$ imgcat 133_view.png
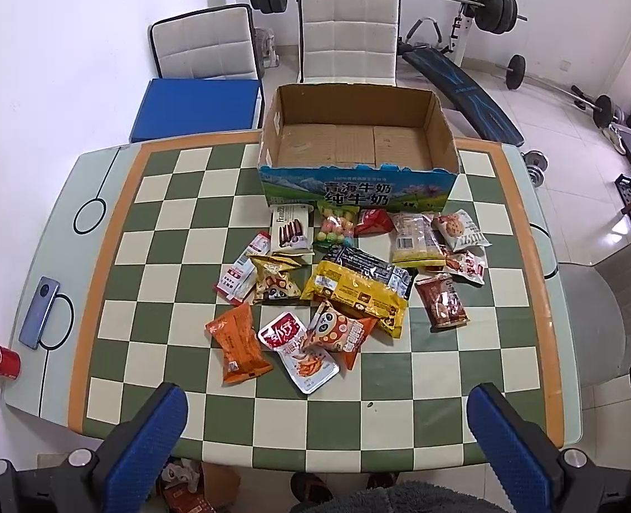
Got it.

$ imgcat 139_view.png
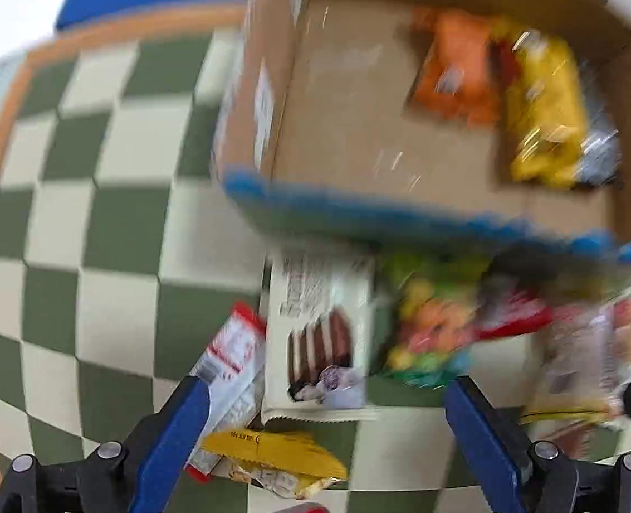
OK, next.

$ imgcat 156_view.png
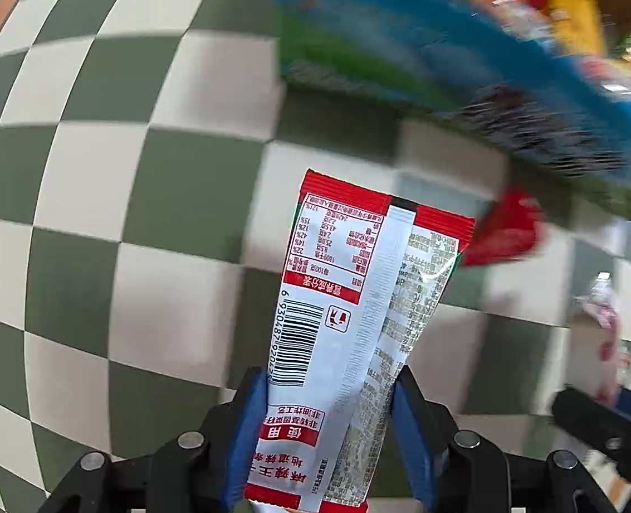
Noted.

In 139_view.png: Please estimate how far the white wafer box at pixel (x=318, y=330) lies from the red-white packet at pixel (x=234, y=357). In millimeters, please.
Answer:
60 millimeters
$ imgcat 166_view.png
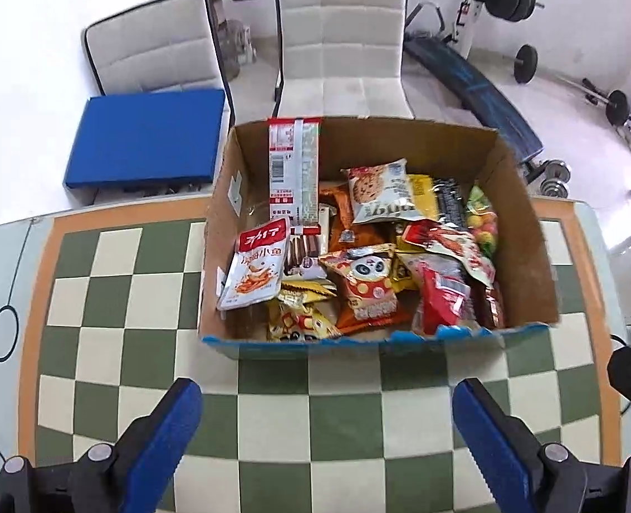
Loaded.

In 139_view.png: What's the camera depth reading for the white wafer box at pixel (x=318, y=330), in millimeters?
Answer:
206 millimeters
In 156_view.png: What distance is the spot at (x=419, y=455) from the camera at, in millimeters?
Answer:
73 millimeters
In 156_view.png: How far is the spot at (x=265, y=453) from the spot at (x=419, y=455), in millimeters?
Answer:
58 millimeters
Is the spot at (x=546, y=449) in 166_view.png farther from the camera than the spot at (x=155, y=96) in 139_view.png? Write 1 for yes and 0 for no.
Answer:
0
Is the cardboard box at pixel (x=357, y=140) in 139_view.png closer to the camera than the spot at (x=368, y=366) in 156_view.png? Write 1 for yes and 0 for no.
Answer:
0
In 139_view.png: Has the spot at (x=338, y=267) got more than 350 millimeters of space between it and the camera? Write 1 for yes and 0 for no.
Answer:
0
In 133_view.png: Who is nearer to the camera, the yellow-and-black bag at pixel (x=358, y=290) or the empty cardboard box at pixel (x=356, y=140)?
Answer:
the yellow-and-black bag
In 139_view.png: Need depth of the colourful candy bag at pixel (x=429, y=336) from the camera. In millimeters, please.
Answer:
200 millimeters
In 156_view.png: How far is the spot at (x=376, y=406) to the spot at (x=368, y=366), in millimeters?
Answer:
15 millimeters
